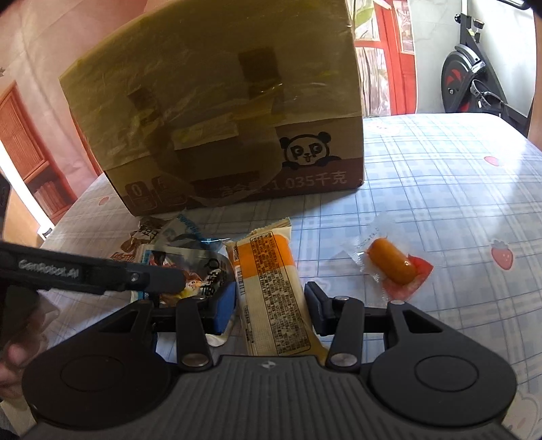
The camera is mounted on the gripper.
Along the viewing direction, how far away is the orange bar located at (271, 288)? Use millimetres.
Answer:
About 130 mm from the camera.
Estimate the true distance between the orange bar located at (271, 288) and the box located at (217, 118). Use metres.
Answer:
It's about 0.153 m.
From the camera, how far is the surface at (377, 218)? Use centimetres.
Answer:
It's roughly 21.1 cm from the lens.
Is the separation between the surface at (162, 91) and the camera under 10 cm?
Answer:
no
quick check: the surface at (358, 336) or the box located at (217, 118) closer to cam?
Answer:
Should be the surface at (358, 336).
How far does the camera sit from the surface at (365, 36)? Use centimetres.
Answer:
Looks like 43.5 cm.
